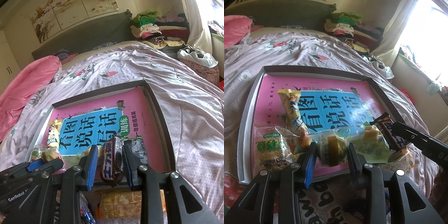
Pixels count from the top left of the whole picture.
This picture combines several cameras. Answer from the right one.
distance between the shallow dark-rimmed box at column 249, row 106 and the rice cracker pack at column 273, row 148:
0.09m.
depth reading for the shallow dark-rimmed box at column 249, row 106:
0.12m.
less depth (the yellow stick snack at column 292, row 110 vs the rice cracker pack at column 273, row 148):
The rice cracker pack.
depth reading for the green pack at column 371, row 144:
0.15m.
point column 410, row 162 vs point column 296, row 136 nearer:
Point column 296, row 136.
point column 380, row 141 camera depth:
0.14m.
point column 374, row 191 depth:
0.05m.
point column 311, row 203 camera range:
0.09m.
